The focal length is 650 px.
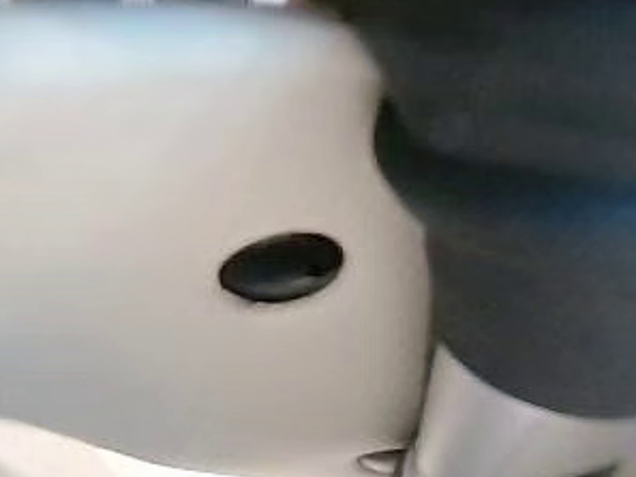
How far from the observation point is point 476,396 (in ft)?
0.233

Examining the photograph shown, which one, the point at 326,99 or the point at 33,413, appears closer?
the point at 326,99

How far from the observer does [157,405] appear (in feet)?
0.278

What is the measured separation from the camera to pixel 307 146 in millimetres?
62

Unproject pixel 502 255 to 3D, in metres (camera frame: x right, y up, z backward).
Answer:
(0.016, -0.002, -0.059)

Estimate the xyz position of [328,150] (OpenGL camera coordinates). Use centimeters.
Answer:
(0.1, 0.8, -6.3)

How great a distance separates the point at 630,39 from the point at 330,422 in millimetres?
60

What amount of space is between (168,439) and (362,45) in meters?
0.062

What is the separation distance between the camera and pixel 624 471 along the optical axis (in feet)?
0.250

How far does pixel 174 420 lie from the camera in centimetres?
8.8

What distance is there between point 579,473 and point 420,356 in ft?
0.070

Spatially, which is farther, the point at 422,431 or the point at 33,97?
the point at 422,431

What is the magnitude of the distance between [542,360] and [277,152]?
0.033 meters

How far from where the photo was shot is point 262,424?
0.090m

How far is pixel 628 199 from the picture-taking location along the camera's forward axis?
0.178 ft

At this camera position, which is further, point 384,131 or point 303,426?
point 303,426

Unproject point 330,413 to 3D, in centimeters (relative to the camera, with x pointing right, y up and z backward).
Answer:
(0.2, -2.4, -8.8)

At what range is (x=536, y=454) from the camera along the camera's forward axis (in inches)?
2.88

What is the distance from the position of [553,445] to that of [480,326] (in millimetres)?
18

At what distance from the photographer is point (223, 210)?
2.57 inches

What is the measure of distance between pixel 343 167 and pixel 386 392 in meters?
0.035
